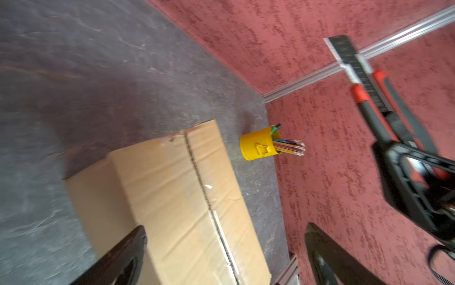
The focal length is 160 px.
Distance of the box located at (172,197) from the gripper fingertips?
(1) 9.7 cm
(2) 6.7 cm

2

